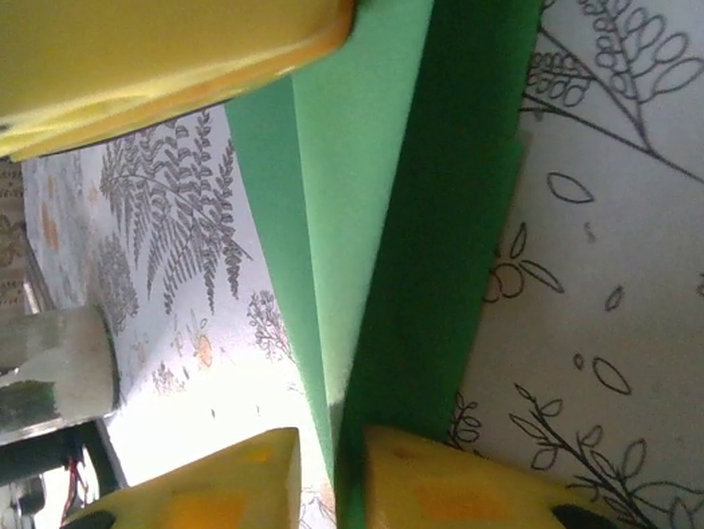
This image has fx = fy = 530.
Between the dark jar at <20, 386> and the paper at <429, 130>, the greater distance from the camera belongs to the dark jar.
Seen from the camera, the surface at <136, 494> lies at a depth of 66 millimeters.
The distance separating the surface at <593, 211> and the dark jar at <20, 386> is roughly 281 millimeters.
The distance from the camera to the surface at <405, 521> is 62 millimeters.
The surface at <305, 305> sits 113 millimeters from the camera.
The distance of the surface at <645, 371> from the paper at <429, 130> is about 40 millimeters.
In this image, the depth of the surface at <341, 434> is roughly 92 millimeters.
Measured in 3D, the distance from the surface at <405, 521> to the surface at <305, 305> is 58 millimeters.
